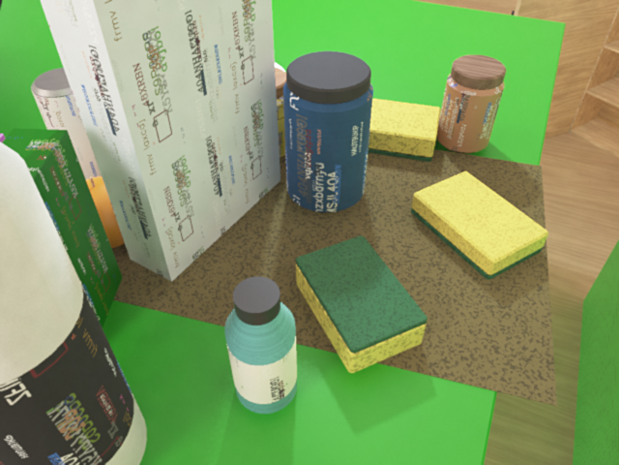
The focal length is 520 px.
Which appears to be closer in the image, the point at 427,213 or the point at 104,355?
the point at 104,355

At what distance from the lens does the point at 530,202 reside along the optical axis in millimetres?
568

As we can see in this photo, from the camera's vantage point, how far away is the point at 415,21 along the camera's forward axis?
3.023ft

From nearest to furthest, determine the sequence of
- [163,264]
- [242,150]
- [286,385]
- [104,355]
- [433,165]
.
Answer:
[104,355] → [286,385] → [163,264] → [242,150] → [433,165]

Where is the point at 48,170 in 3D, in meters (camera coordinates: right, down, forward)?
(-0.177, -0.042, 0.355)

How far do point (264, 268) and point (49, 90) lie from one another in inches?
10.02

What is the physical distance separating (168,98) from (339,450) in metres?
0.288

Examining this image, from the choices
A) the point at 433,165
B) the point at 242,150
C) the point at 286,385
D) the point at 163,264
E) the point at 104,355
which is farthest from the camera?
the point at 433,165

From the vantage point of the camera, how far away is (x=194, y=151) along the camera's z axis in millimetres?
444

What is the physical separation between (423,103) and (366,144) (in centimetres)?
24.5

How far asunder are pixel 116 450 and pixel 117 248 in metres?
0.233

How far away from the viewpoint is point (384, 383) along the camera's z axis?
16.23 inches

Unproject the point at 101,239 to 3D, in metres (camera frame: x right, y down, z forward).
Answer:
(-0.176, 0.006, 0.441)

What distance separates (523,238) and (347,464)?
0.867ft

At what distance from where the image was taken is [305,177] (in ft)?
1.721

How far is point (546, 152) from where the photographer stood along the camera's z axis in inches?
69.71

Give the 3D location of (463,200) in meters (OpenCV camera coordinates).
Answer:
(0.156, -0.033, 0.530)

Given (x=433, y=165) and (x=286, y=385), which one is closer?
(x=286, y=385)

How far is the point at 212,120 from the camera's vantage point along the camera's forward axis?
44.9 cm

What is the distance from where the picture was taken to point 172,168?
0.428 meters

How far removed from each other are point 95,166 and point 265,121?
18.1 cm

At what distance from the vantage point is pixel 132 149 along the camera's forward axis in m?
0.385
